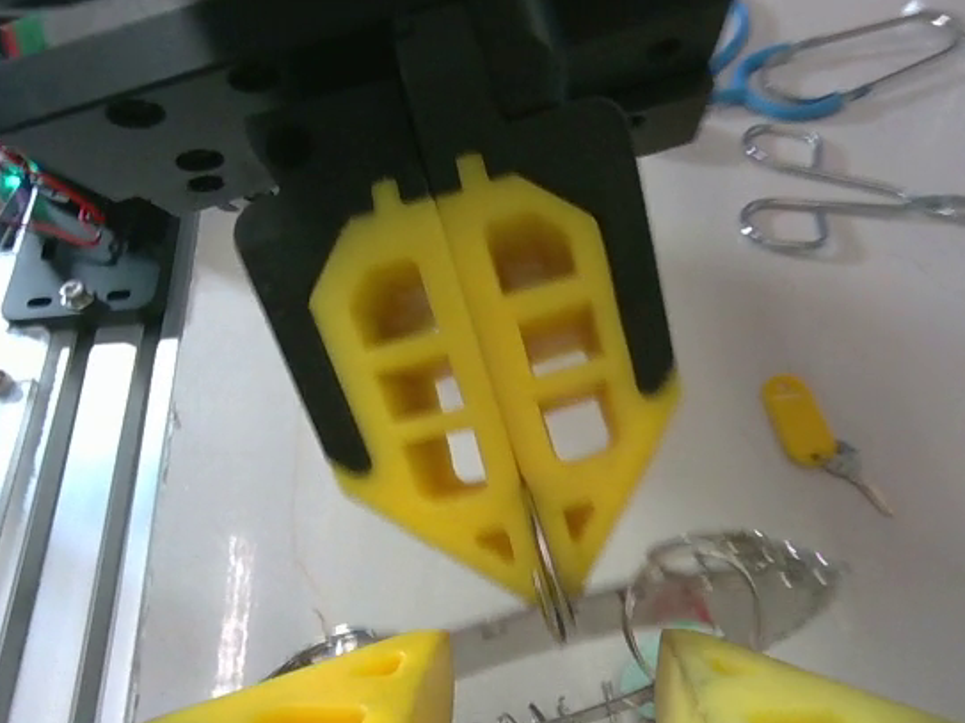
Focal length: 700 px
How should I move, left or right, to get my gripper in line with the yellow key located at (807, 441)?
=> Right.
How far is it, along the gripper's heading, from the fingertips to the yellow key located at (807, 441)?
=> Around 7.7 inches.
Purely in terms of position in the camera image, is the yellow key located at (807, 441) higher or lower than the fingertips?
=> Higher.
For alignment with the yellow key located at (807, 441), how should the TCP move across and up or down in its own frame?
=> Right: 4.3 inches and down: 2.9 inches.
